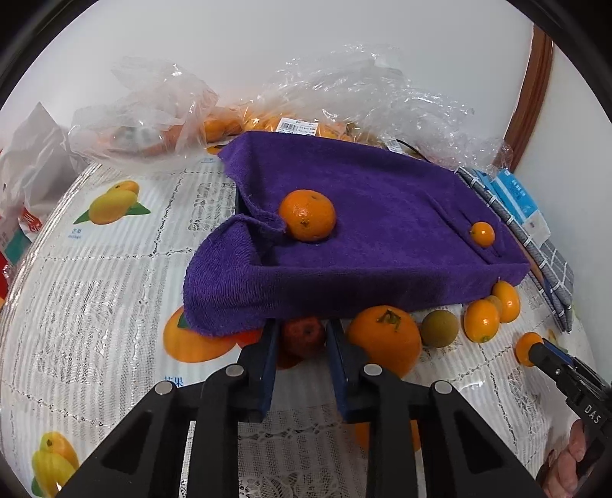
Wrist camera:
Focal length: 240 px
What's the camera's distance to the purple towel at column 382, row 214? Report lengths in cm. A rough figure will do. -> Somewhere near 23 centimetres.
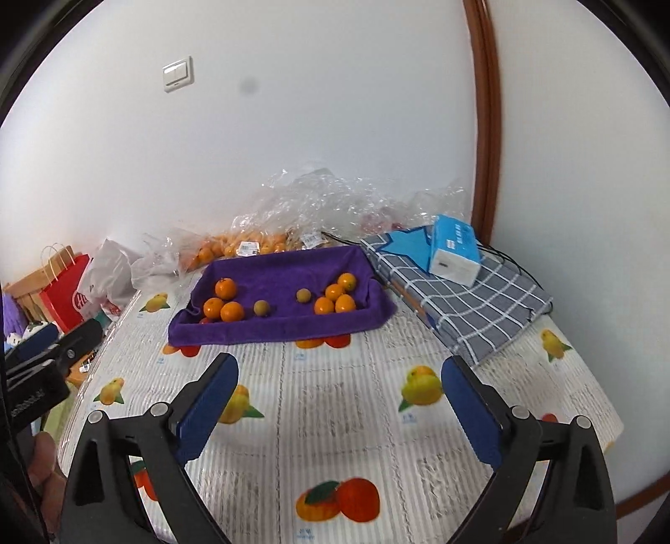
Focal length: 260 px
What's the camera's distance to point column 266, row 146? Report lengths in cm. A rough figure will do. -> Somewhere near 56 centimetres.
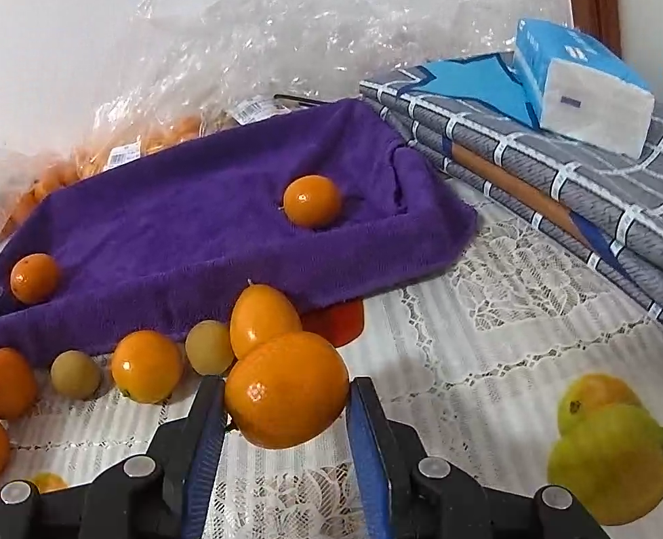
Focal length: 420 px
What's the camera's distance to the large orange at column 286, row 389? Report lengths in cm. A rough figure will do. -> Somewhere near 10 centimetres.
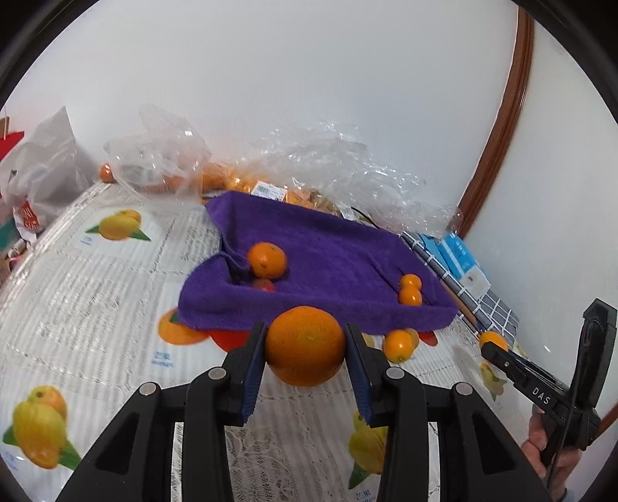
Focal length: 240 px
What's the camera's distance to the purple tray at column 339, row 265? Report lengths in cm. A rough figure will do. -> Somewhere near 33 centimetres.
